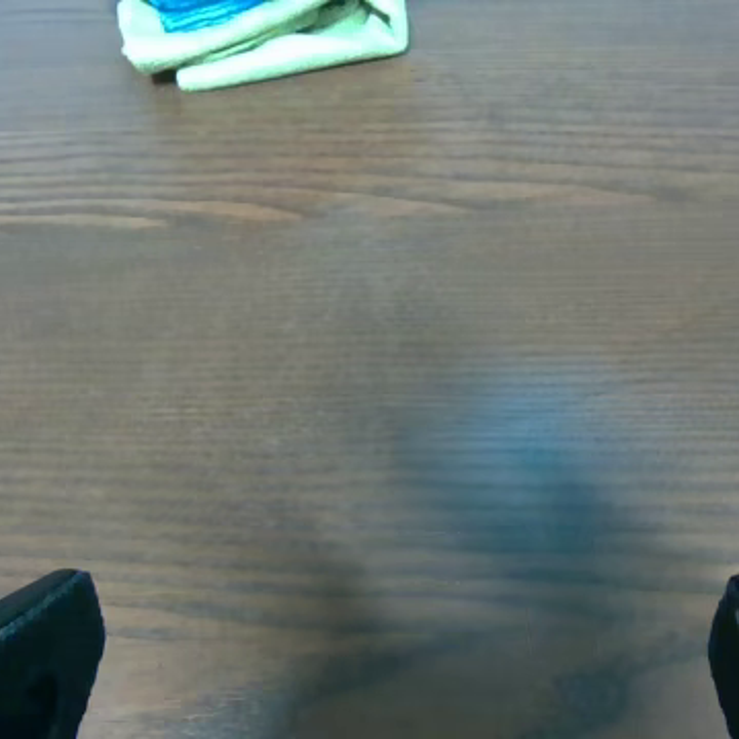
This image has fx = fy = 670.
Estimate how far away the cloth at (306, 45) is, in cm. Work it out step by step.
Physical size ≈ 15.1 cm
Opposite edges: (124, 45), (407, 45)
Size in the image = 407 − 124 = 283 px
Distance from the camera = focal length × physical size ÷ size in the image = 670 × 15.1 ÷ 283 = 35.7 cm
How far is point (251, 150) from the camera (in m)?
0.333
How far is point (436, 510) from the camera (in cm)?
22.0
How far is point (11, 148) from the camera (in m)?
0.341
